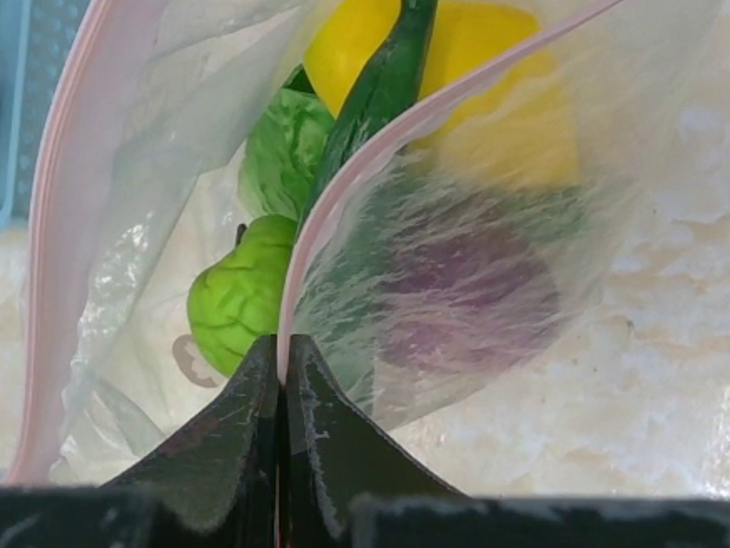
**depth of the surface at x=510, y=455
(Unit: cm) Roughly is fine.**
39 cm.

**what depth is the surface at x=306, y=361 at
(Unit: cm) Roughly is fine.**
13 cm.

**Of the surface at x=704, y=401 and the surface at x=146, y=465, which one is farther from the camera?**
The surface at x=704, y=401.

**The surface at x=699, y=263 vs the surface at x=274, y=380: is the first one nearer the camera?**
No.

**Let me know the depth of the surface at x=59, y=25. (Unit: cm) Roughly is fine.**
42 cm.

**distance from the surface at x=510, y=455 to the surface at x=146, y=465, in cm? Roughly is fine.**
33 cm.

